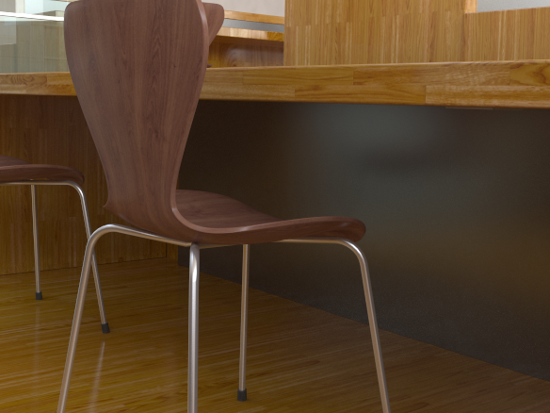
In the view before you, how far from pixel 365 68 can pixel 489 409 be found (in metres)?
0.80

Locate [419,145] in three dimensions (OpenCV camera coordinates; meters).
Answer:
(0.34, -0.14, 1.95)

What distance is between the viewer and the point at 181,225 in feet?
3.60

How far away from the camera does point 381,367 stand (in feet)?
4.09

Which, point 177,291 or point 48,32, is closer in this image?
point 177,291

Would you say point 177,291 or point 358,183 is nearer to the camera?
point 358,183

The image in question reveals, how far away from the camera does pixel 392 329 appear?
80.9 inches

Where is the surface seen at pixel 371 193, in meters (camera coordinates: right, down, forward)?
(0.24, -0.03, 2.09)

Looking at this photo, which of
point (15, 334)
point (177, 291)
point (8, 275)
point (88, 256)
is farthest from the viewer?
point (8, 275)

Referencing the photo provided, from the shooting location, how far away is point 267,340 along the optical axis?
1971mm

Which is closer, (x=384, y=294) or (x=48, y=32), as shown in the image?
(x=384, y=294)

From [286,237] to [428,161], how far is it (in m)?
0.88

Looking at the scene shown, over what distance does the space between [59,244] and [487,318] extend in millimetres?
1495

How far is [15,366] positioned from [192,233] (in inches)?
33.4

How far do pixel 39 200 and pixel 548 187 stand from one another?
166 centimetres

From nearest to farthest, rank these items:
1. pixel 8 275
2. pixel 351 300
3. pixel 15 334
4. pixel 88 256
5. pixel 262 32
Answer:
1. pixel 88 256
2. pixel 15 334
3. pixel 351 300
4. pixel 8 275
5. pixel 262 32

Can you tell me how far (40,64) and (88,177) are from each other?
1.29 ft

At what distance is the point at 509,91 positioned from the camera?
863 millimetres

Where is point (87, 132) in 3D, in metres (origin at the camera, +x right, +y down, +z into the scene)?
(-0.61, -0.24, 2.76)

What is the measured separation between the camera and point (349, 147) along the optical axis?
2140 mm

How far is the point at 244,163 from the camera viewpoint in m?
2.52

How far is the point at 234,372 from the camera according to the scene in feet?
5.70

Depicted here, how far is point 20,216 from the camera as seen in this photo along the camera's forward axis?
8.74ft
